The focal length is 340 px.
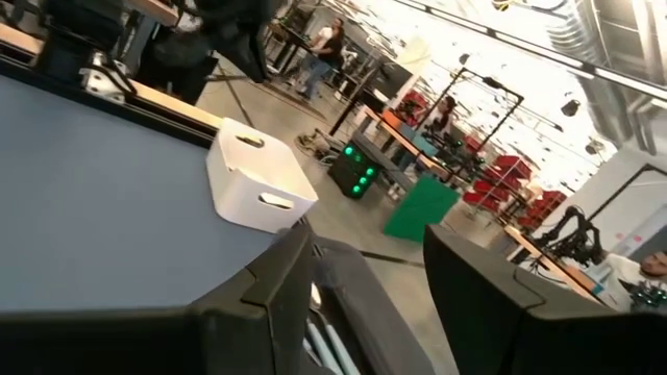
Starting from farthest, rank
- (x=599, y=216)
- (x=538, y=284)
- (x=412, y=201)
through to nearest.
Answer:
(x=599, y=216) > (x=412, y=201) > (x=538, y=284)

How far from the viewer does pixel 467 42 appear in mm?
4456

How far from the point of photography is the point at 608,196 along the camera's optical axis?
420.7 cm

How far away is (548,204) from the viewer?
443.3cm

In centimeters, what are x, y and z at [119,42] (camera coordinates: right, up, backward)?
(-31.4, 21.3, -49.5)

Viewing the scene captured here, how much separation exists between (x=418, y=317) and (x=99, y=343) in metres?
2.707

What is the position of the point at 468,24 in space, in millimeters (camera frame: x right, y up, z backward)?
(1770, 2093, -4345)

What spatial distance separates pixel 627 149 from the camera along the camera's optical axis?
416.8cm

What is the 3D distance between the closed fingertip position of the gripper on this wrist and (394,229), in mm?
3479

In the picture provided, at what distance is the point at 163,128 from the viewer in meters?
0.576

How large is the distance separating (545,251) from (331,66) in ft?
12.058

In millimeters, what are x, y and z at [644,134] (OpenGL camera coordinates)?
(3797, 621, -4063)

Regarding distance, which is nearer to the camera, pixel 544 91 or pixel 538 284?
pixel 538 284

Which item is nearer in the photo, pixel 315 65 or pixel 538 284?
pixel 538 284

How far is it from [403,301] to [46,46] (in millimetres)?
2511

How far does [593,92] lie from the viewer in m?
4.079

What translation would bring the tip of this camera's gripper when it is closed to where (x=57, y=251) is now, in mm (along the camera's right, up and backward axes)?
(-253, -40, -187)

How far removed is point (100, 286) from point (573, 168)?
17.216ft

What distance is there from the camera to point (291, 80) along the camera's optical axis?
507.3 centimetres

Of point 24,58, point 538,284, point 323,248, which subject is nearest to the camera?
point 538,284

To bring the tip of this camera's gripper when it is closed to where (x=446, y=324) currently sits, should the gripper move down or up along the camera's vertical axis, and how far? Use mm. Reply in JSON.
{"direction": "down", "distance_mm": 18}

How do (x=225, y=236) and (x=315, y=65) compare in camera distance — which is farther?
(x=315, y=65)

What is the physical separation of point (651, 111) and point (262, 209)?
17.325ft

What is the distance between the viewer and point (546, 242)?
108.35 inches

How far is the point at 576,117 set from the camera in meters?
4.216

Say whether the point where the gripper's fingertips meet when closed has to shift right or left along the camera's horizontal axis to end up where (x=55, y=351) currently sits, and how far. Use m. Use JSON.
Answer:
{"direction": "left", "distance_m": 0.039}

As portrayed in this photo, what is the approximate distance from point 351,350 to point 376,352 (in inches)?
1.19
